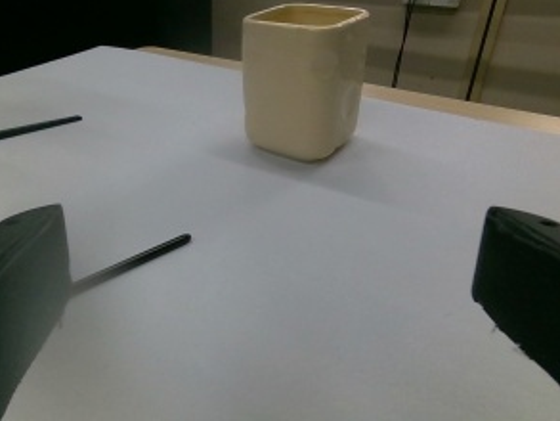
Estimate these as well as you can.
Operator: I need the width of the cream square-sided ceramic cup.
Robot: 9.7 cm.
